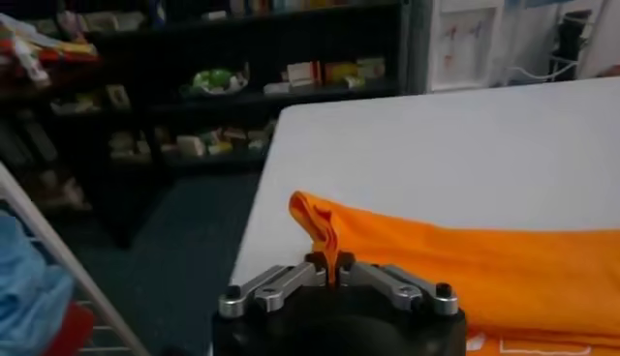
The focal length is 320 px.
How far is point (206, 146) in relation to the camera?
191.3cm

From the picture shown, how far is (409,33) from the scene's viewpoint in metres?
1.557

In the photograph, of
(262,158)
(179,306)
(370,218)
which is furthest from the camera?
(262,158)

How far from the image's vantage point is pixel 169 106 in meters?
1.637

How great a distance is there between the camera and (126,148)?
1972 millimetres

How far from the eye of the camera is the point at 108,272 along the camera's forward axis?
55.86 inches

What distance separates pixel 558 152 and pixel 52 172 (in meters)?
2.310

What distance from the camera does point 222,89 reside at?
1.603m

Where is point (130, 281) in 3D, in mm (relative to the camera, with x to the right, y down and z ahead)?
(-770, 423, 1357)

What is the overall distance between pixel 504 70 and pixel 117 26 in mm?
2034

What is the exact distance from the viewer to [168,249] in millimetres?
1493

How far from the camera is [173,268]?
54.84 inches

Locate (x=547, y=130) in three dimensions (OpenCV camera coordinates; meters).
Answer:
(0.333, -0.074, 0.443)

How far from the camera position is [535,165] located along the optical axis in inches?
15.00

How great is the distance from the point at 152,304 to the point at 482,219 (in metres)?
1.303

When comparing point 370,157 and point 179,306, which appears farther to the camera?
point 179,306

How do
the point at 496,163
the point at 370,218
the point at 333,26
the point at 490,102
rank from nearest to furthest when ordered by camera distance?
the point at 370,218 < the point at 496,163 < the point at 490,102 < the point at 333,26

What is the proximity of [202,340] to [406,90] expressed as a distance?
1493 mm

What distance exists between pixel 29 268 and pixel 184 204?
150.4cm

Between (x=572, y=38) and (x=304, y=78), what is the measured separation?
131.1cm

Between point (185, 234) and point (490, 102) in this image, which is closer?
point (490, 102)

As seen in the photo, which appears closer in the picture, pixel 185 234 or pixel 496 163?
pixel 496 163

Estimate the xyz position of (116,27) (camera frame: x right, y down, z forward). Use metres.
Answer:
(-0.958, -0.770, 1.566)
